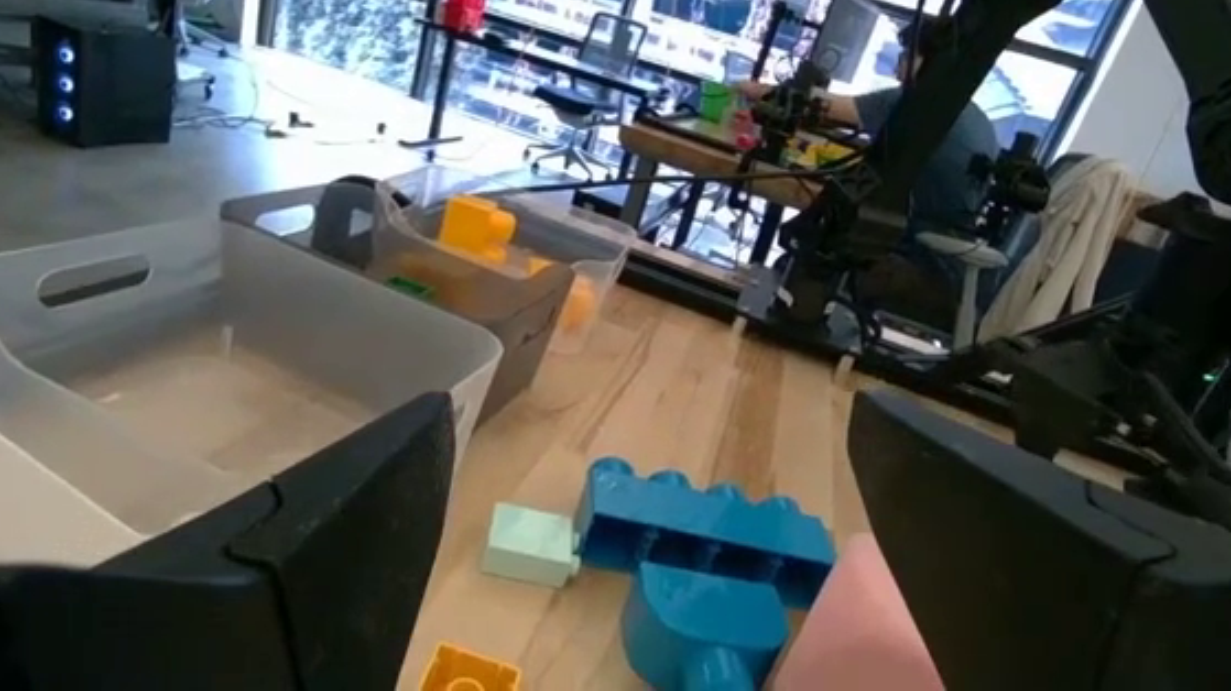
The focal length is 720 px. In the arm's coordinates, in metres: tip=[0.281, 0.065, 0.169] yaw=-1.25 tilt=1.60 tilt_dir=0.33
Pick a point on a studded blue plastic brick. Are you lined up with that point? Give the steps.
Studded blue plastic brick: pixel (705, 628)
Where the gripper would land if lowered vertically: below the picture
Gap right in the picture ≈ 0.074 m
Gap up in the picture ≈ 0.133 m
Picture right, in the arm's axes = (cos(yaw), sin(yaw)) = (cos(-1.25), sin(-1.25)) = (0.315, -0.949)
Picture up, in the arm's axes = (-sin(yaw), cos(yaw)) = (0.949, 0.315)
Move = gap right · picture right + gap up · picture up = 0.074 · (0.315, -0.949) + 0.133 · (0.949, 0.315) = (0.150, -0.028) m
Target = tip + move = (0.281, 0.065) + (0.150, -0.028) = (0.431, 0.037) m
Distance to move = √(0.150² + (-0.028)²) = 0.153 m
Lined up (within 0.02 m)? 0.153 ≥ 0.02, so no
